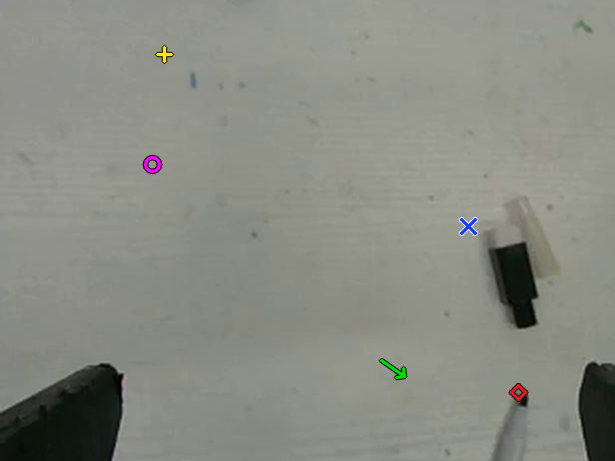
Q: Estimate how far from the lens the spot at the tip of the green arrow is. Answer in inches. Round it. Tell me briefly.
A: It's roughly 12 inches from the lens.
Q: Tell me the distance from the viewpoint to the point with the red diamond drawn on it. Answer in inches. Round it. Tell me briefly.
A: Looks like 12 inches.
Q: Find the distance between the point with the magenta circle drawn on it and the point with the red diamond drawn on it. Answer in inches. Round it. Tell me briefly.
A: They're about 7 inches apart.
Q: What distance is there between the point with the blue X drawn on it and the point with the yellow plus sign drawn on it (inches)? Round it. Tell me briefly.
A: About 5 inches.
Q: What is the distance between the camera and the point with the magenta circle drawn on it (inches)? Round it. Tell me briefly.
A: Looks like 12 inches.
